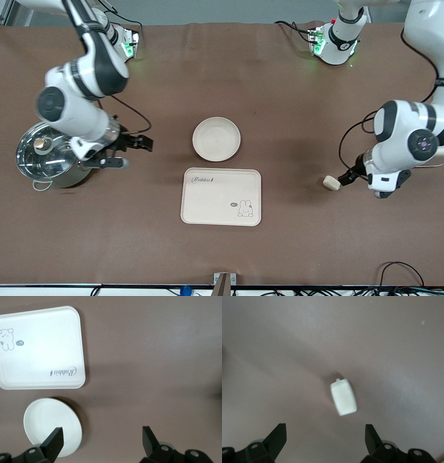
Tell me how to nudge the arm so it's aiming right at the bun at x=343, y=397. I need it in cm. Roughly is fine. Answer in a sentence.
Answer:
You'd go 3 centimeters right and 2 centimeters up.
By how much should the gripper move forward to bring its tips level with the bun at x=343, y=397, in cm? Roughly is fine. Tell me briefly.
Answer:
Roughly 9 centimeters ahead of the tips.
